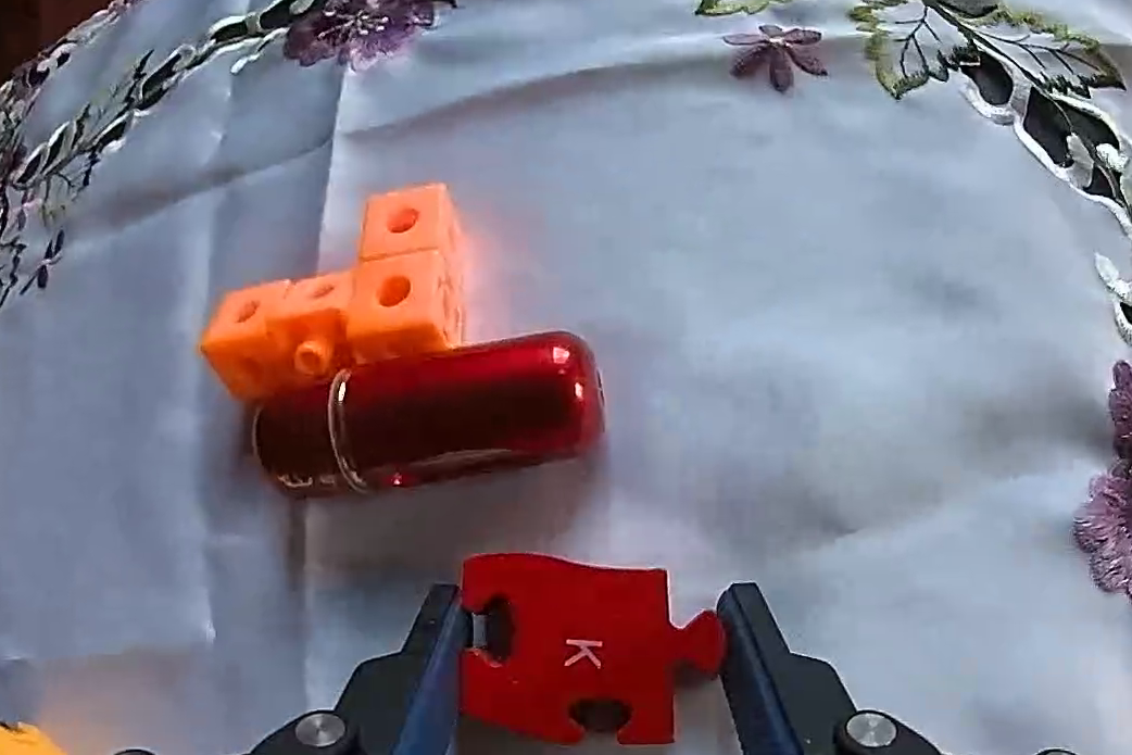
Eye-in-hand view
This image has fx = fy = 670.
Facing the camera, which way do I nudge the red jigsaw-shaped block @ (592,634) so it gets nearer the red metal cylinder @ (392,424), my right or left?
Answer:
right
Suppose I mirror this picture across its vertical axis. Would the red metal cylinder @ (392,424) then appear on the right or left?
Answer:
right
